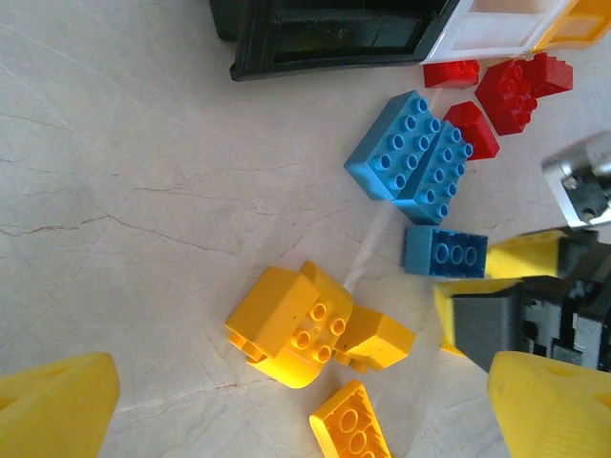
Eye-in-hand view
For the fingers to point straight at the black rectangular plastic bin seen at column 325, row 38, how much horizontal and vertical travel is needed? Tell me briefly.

That's 0.011 metres right and 0.076 metres up.

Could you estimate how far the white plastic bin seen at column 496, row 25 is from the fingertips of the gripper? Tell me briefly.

Looks like 0.245 metres.

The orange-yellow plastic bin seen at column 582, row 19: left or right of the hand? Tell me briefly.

Right for the orange-yellow plastic bin seen at column 582, row 19.

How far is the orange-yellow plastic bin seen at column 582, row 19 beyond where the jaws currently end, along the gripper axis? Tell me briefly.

Something like 0.273 metres.

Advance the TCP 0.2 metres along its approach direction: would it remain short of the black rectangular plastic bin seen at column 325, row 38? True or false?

false

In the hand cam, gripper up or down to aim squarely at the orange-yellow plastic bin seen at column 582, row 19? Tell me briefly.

Up in the wrist-cam view.

